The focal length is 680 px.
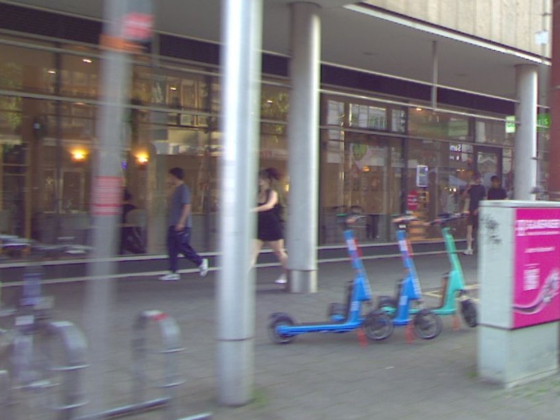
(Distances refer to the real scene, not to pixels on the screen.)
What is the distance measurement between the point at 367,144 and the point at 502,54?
4.50m

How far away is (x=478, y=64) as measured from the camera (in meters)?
13.1

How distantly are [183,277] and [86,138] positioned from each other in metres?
6.58

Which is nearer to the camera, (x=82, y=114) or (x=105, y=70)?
(x=105, y=70)

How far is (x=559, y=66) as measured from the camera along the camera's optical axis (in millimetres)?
5899

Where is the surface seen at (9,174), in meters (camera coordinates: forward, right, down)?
(14.23, -5.30, -0.69)

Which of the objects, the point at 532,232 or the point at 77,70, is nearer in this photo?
the point at 532,232

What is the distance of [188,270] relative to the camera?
11.7 m

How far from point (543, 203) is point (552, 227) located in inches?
9.5

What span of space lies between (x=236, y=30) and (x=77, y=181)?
1177 cm

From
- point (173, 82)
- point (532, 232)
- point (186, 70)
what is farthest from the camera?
point (173, 82)

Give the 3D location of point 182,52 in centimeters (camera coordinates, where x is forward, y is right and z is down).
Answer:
(1166, -161, -255)

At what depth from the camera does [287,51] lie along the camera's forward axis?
29.7 ft

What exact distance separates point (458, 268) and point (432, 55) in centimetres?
628

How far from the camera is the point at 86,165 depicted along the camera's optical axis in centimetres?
1582

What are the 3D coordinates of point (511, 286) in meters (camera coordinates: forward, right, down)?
(5.21, 1.83, 0.58)

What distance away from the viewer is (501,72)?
1398cm

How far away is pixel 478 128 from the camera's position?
19.5m

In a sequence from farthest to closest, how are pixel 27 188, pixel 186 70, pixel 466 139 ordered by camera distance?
1. pixel 466 139
2. pixel 27 188
3. pixel 186 70

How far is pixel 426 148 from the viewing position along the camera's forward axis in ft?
70.4

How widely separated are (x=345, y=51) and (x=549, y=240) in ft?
25.1

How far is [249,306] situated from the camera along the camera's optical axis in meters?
8.08

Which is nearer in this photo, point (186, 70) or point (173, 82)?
point (186, 70)
